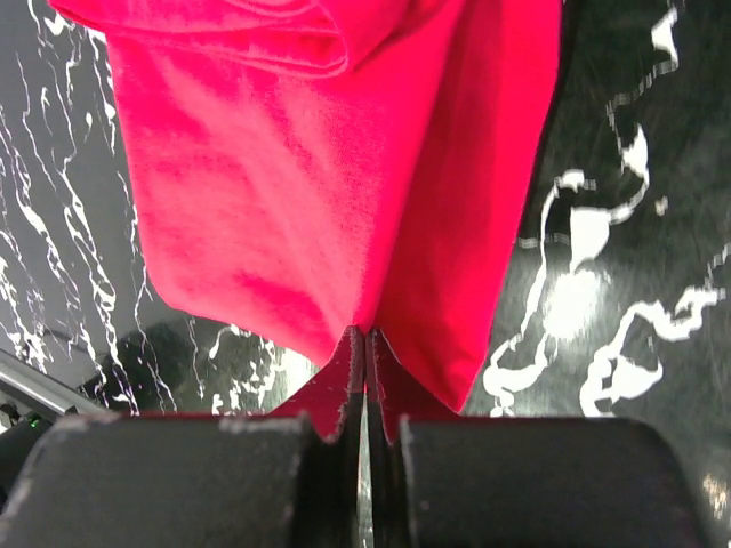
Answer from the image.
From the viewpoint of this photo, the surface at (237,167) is 204 millimetres away.
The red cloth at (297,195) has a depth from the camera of 186 millimetres.
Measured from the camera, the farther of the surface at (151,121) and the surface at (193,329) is the surface at (193,329).
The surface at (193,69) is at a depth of 191 millimetres.
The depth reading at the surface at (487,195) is 161 millimetres.
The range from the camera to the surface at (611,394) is 178 millimetres.
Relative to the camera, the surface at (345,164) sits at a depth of 161 millimetres.
